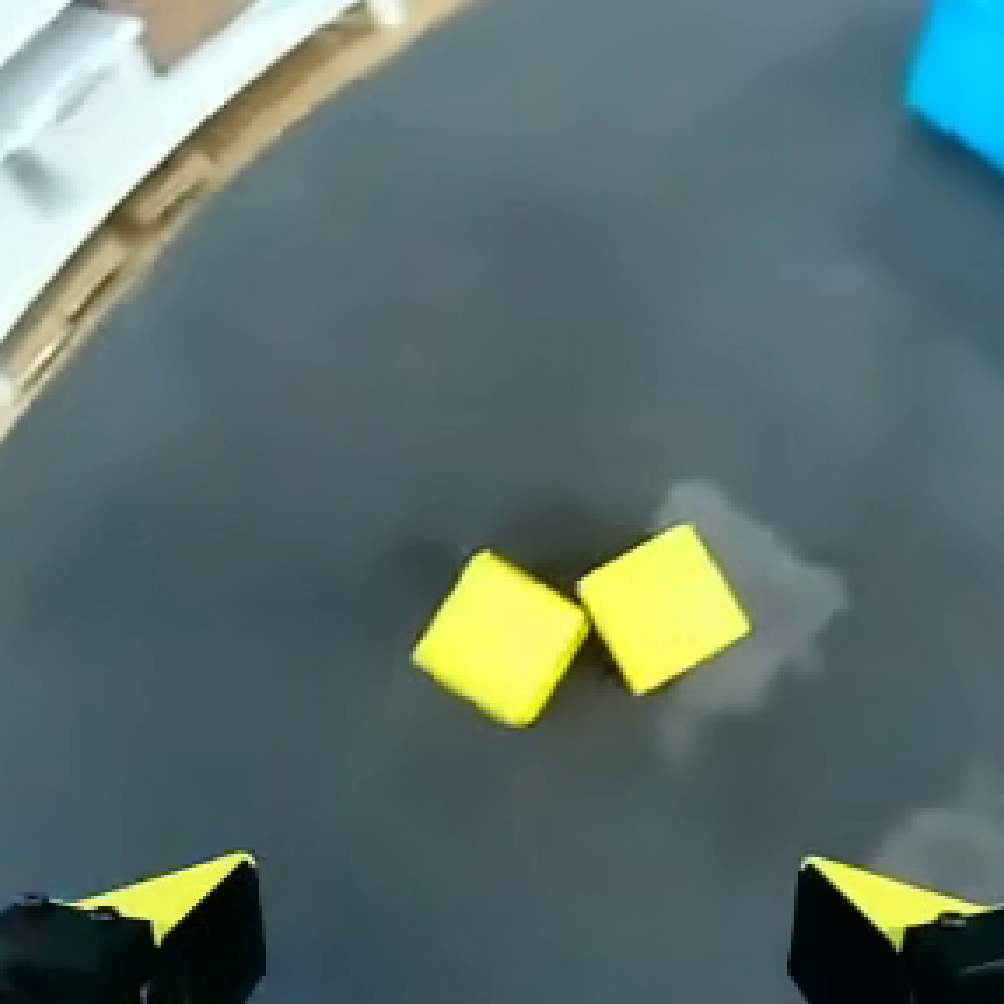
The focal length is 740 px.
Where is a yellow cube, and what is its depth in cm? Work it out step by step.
Position in the image: (666, 610)
Edge pixels: (606, 640), (722, 574)
Apparent size = sqrt((722 - 606)**2 + (640 - 574)**2) = 133 px
Physical size ~ 3.1 cm
Depth = focal length * physical size / apparent size = 740 * 3.1 / 133 = 17.2 cm
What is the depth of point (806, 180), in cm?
21.5
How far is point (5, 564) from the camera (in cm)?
23.7
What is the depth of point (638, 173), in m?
0.225
